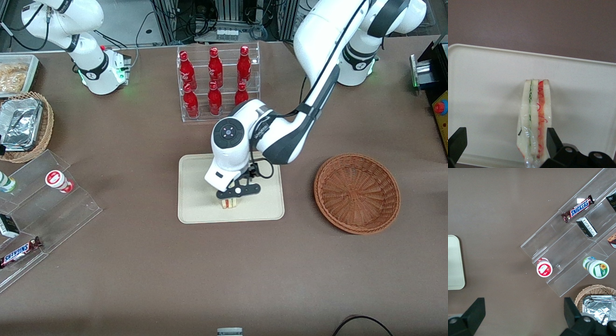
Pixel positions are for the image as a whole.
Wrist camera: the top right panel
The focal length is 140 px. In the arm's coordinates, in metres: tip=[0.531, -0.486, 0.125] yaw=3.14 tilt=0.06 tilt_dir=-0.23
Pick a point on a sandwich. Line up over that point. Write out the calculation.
Sandwich: pixel (535, 119)
Spot straight below the gripper: (515, 101)
Error right in the image ≈ 0.036 m
Error up in the image ≈ -0.008 m
Image right, in the arm's axes = (cos(yaw), sin(yaw)) = (cos(3.14), sin(3.14)) = (-1.000, 0.002)
Image up, in the arm's axes = (-sin(yaw), cos(yaw)) = (-0.002, -1.000)
Move = error right × image right + error up × image up = 0.036 × (-1.000, 0.002) + (-0.008) × (-0.002, -1.000) = (-0.036, 0.008) m
Target = tip + move = (0.531, -0.486) + (-0.036, 0.008) = (0.495, -0.478) m
Length of the move = √((-0.036)² + 0.008²) = 0.037 m
Lined up before the move (within 0.02 m)? 0.037 ≥ 0.02, so no
